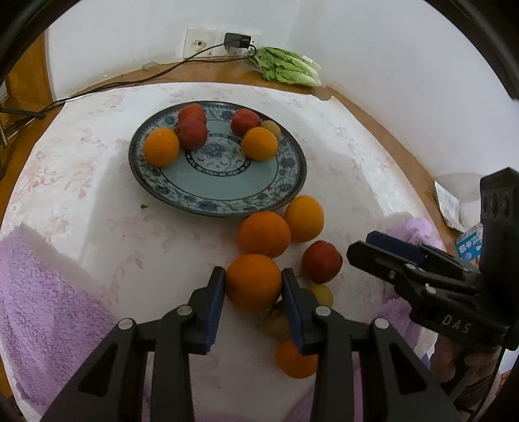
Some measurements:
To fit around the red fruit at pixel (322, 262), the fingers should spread 3 centimetres.
